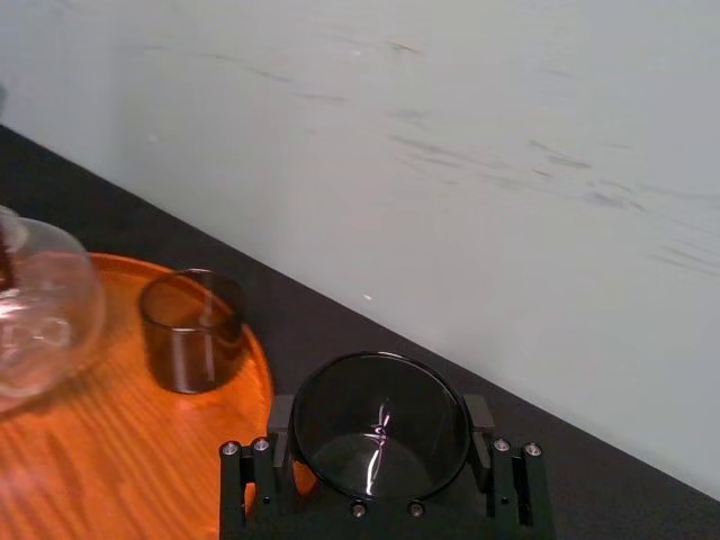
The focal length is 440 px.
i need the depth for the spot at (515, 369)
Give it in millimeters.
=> 376mm
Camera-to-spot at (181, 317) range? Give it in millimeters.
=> 320mm
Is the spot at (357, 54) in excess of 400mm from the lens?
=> no
